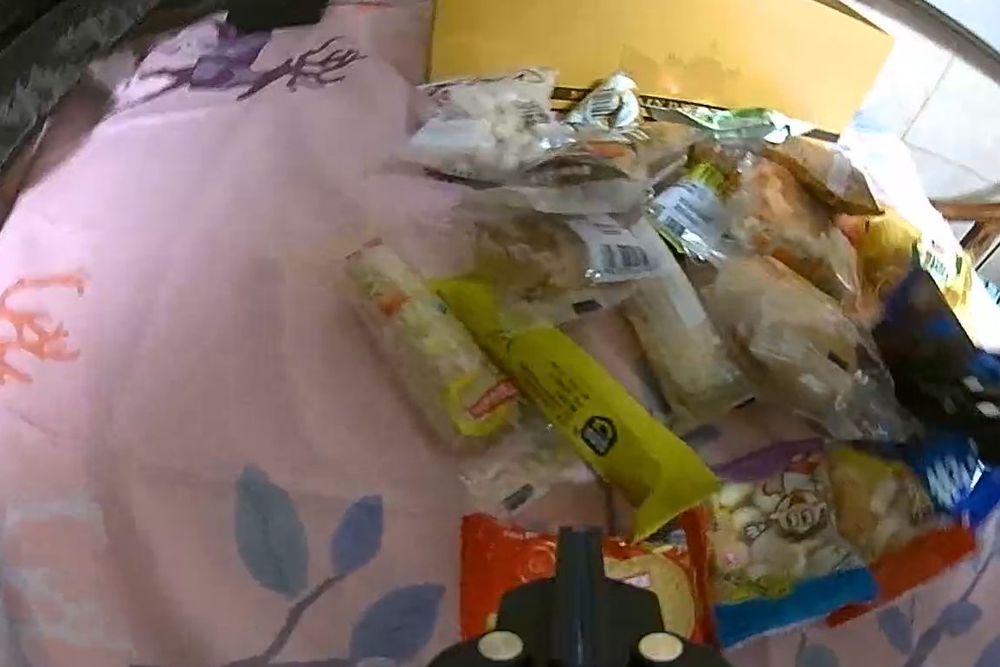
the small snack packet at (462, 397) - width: 2.8cm
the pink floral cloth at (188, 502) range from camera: 15.0cm
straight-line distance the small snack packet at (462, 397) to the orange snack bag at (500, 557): 5.4cm
